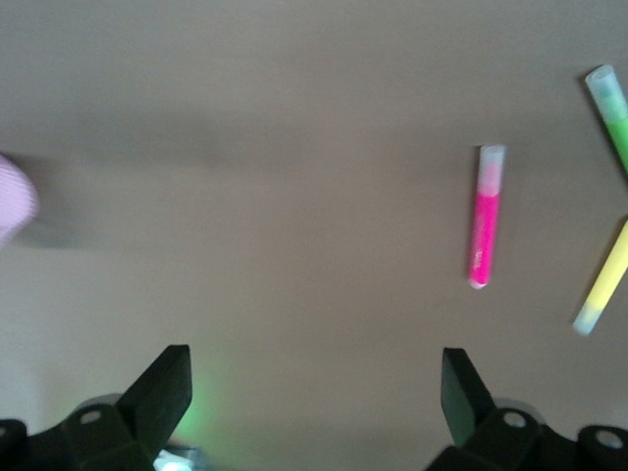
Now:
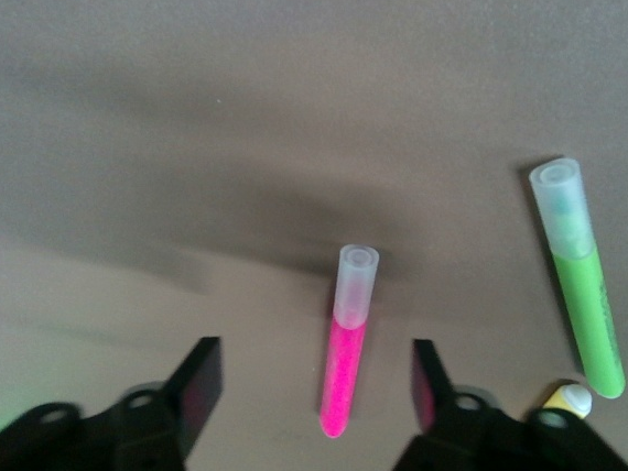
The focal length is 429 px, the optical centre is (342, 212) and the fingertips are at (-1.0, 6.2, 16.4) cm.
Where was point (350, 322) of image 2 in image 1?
[490, 191]
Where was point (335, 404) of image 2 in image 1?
[481, 258]
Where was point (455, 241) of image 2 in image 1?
[545, 129]
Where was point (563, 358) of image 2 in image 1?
[625, 197]
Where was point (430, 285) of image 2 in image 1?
[533, 160]
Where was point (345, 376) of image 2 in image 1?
[488, 233]
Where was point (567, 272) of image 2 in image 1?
[617, 132]
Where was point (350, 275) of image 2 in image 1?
[489, 159]
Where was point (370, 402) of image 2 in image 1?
[503, 252]
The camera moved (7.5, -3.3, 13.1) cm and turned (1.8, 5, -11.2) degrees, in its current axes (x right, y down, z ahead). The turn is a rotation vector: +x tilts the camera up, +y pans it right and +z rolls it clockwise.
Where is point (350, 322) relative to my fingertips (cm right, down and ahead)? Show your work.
In image 1: (490, 191)
Lens distortion: small
Corrected for the turn = (490, 191) rotated by (-1.8, -5, 11.2) degrees = (449, 230)
Parallax in x = 449 - 350 = 99 px
Pixels from centre = 449 - 342 = 107 px
Depth = (focal length · move right - pixels from centre · move ahead) / parallax = (429 · 7.5 - 107 · 13.1) / 99 = (3217.5 - 1401.7) / 99 = 1815.8 / 99 = 18.3 cm
Right of the camera = (x - centre x) · depth / focal length = (350 - 342) · 18.3 / 429 = 0.3 cm
Down from the camera = (y - centre y) · depth / focal length = (322 - 212) · 18.3 / 429 = 4.7 cm
Offset = (right, down, depth) - fingertips = (0.3, 4.7, 18.3) - (-1.0, 6.2, 16.4) = (1.3, -1.5, 1.9) cm
Between the fingers? no
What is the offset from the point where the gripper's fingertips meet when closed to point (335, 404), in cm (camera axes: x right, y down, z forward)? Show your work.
In image 1: (481, 258)
Lens distortion: small
Corrected for the turn = (481, 258) rotated by (-1.8, -5, 11.2) degrees = (429, 292)
Parallax in y = 292 - 404 = -112 px
Pixels from centre = 292 - 212 = 80 px
Depth = (focal length · move down - pixels from centre · move ahead) / parallax = (429 · (-3.3) - 80 · 13.1) / (-112) = (-1415.7 - 1048) / (-112) = -2463.7 / (-112) = 22.0 cm
Right of the camera = (x - centre x) · depth / focal length = (335 - 342) · 22.0 / 429 = -0.4 cm
Down from the camera = (y - centre y) · depth / focal length = (404 - 212) · 22.0 / 429 = 9.8 cm
Offset = (right, down, depth) - fingertips = (-0.4, 9.8, 22.0) - (-1.0, 6.2, 16.4) = (0.6, 3.6, 5.6) cm
Between the fingers? no
